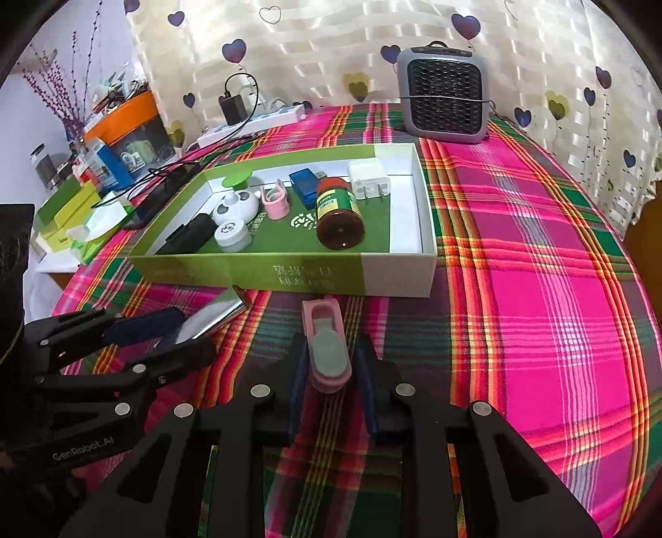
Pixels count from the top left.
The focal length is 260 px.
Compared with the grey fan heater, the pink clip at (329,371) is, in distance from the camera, closer.
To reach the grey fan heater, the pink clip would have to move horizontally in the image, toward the right.
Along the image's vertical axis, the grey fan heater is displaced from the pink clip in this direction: up.
